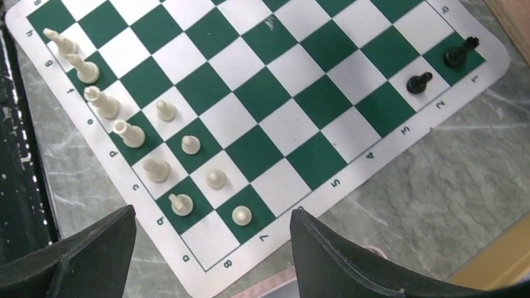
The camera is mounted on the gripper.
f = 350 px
**Question:** In a 180-degree rotated copy of this photo, is the gripper to the right of the black chessmen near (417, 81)?
**Answer:** Yes

**Question:** Would panning the wrist camera slightly right bring the black chessmen nearer the image centre?
**Answer:** Yes

